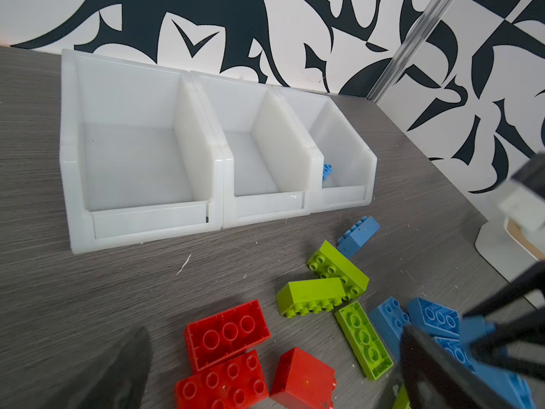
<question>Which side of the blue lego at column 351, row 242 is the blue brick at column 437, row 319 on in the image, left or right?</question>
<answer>right</answer>
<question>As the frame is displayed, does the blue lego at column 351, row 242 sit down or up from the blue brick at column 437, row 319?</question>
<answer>up</answer>
